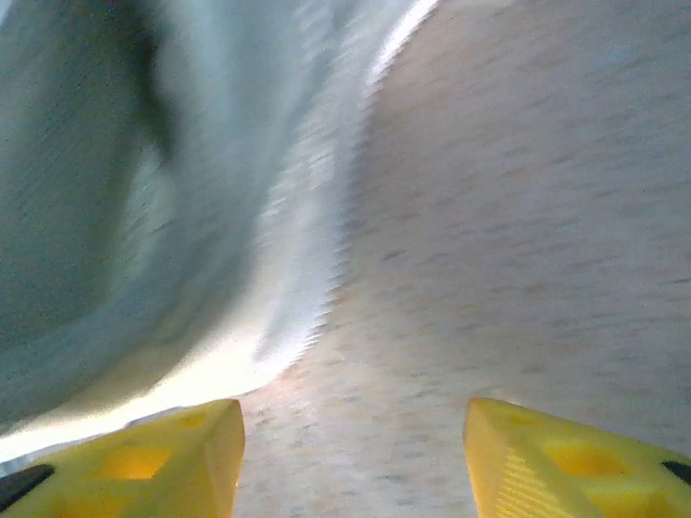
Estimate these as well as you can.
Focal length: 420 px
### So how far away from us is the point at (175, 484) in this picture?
about 6.2 cm

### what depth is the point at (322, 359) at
about 15.5 cm

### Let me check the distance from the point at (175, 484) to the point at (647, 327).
about 13.3 cm

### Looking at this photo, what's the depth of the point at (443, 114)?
about 14.8 cm

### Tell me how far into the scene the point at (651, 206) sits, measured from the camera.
about 12.8 cm

